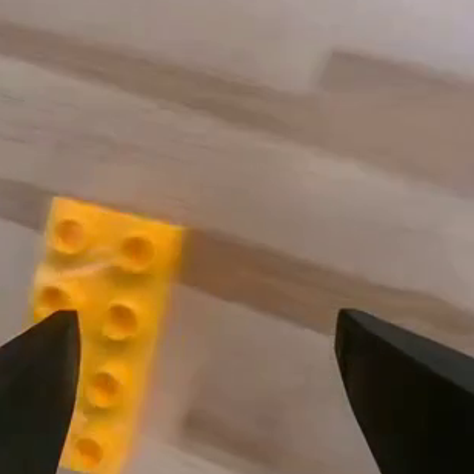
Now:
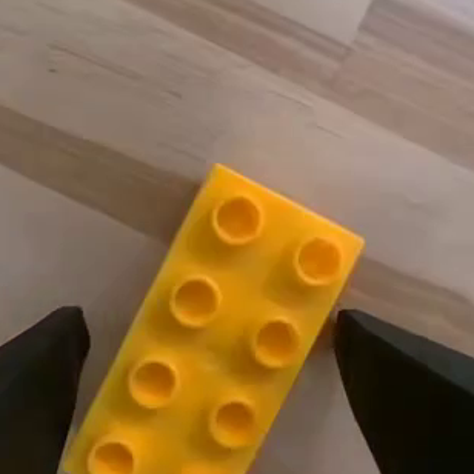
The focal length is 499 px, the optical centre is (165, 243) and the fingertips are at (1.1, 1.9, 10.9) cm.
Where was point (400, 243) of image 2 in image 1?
[376, 258]
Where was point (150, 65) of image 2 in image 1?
[145, 137]
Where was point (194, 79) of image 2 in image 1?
[185, 143]
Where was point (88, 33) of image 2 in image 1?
[93, 120]
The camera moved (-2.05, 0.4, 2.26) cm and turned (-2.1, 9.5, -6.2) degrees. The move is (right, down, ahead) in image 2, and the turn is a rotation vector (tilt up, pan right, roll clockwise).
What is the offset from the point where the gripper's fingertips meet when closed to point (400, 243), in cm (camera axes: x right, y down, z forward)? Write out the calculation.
In image 1: (376, 258)
Lens distortion: small
With the camera's turn undone = (376, 258) rotated by (2.1, -9.5, 6.2) degrees = (282, 257)
Shift in x = 282 - 400 = -118 px
Pixels from centre = 282 - 165 = 117 px
Depth = (focal length * move right - pixels from centre * move ahead) / shift = (499 * (-2.05) - 117 * 2.26) / (-118) = (-1022.95 - 264.42) / (-118) = -1287.37 / (-118) = 10.9 cm
Right of the camera = (x - centre x) * depth / focal length = (400 - 165) * 10.9 / 499 = 5.1 cm
Down from the camera = (y - centre y) * depth / focal length = (243 - 243) * 10.9 / 499 = 0.0 cm
From the fingertips = (right, down, depth) - fingertips = (5.1, 0.0, 10.9) - (1.1, 1.9, 10.9) = (4.0, -1.9, 0.0) cm
Between the fingers? maybe
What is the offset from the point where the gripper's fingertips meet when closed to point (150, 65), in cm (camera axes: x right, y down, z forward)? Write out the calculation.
In image 1: (145, 137)
Lens distortion: small
With the camera's turn undone = (145, 137) rotated by (2.1, -9.5, 6.2) degrees = (73, 109)
Shift in x = 73 - 150 = -77 px
Pixels from centre = 73 - 165 = -92 px
Depth = (focal length * move right - pixels from centre * move ahead) / shift = (499 * (-2.05) - (-92) * 2.26) / (-77) = (-1022.95 - (-207.92)) / (-77) = -815.03 / (-77) = 10.6 cm
Right of the camera = (x - centre x) * depth / focal length = (150 - 165) * 10.6 / 499 = -0.3 cm
Down from the camera = (y - centre y) * depth / focal length = (65 - 243) * 10.6 / 499 = -3.8 cm
From the fingertips = (right, down, depth) - fingertips = (-0.3, -3.8, 10.6) - (1.1, 1.9, 10.9) = (-1.4, -5.7, -0.3) cm
Between the fingers? no
